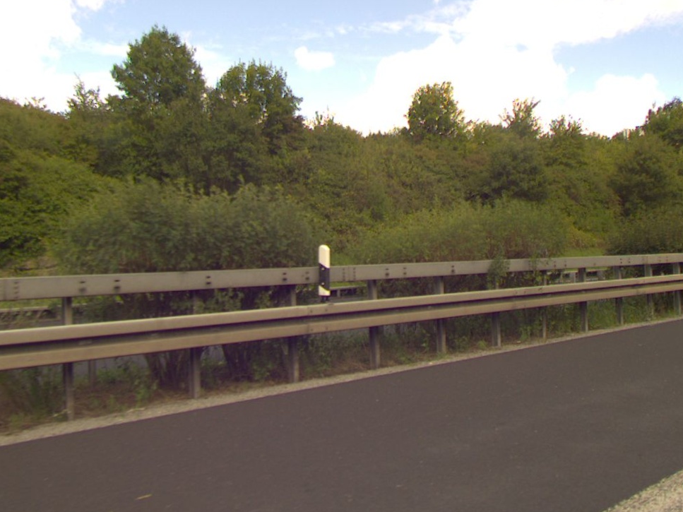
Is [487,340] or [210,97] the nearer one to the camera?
[487,340]

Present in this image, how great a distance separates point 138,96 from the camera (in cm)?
3788

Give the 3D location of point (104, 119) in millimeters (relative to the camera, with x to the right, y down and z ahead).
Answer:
(-13626, -7546, 39445)

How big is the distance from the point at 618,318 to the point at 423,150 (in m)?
36.8

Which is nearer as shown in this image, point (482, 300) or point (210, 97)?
point (482, 300)

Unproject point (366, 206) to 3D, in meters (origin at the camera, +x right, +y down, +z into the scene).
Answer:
(1.43, -2.80, 41.12)

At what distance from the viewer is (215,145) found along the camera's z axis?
33.4m

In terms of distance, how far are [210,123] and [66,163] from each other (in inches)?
290

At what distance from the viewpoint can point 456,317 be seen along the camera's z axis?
1091 centimetres

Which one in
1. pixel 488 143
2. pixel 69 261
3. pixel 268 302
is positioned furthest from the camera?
pixel 488 143

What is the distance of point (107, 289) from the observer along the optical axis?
20.7ft

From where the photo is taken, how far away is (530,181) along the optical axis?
1873 inches

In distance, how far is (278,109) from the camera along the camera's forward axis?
137 ft

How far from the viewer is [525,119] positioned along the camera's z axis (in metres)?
59.1

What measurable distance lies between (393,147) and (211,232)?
43.8 meters

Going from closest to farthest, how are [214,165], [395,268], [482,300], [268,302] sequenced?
[268,302] < [395,268] < [482,300] < [214,165]

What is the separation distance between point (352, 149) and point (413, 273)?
36.9 metres

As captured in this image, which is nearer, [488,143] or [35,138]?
[35,138]

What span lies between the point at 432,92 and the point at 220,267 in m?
47.4

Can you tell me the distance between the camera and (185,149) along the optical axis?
109ft

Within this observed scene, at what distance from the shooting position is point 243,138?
35.4 metres

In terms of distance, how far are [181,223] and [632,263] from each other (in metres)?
12.3

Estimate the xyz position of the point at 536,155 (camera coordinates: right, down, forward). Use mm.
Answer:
(13169, -6568, 48136)
